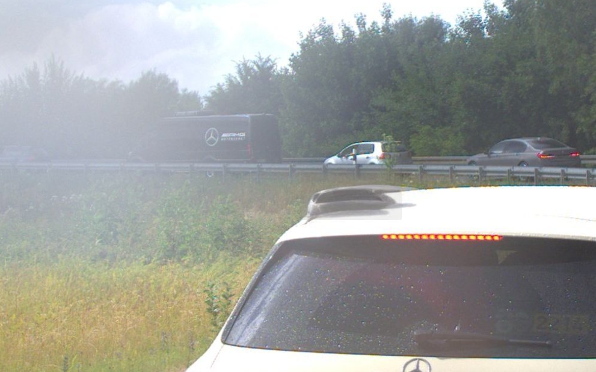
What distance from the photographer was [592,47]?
3060 inches

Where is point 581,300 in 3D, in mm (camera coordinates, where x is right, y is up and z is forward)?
(769, -310, 5618)

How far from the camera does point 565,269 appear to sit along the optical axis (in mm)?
5576

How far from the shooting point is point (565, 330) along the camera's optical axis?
5.59 m

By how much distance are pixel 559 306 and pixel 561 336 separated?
122 millimetres

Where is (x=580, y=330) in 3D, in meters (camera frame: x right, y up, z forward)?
(0.75, -0.38, 5.50)

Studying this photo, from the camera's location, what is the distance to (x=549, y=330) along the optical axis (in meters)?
5.59

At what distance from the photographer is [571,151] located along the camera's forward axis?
70.9m

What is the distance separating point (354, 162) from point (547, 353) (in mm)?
70117

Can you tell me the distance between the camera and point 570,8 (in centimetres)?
8038

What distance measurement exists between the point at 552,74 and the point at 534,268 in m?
75.1

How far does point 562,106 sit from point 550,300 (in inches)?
2957

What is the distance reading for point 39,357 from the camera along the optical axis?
18.0 metres

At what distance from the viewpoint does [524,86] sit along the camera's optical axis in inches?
3159

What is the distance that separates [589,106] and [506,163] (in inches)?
547

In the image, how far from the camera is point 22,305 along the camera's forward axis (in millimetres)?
22516

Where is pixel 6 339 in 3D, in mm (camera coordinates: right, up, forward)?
(-2709, -1417, 19071)

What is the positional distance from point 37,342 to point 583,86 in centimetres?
6118
